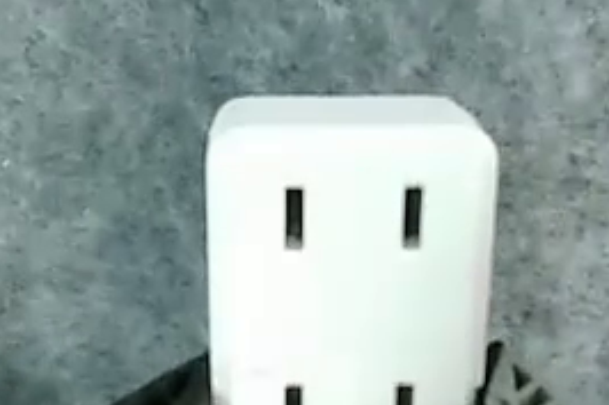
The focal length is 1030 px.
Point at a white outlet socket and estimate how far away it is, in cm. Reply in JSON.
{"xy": [351, 223], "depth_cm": 11.5}
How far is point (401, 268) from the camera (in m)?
0.117
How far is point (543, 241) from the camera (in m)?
0.158
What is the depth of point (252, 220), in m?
0.116
